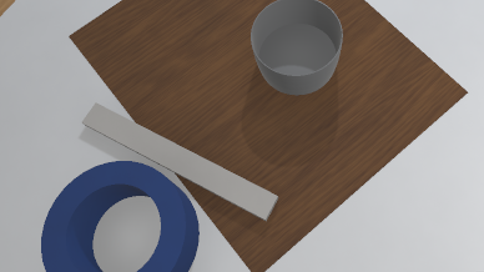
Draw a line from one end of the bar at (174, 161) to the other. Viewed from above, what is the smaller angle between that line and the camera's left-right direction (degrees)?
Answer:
30 deg
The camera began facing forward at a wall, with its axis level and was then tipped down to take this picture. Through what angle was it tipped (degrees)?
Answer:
69 deg
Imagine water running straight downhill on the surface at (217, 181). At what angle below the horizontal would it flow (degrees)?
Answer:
0 deg
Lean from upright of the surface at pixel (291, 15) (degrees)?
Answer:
4 deg
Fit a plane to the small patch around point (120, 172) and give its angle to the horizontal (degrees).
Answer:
0 deg
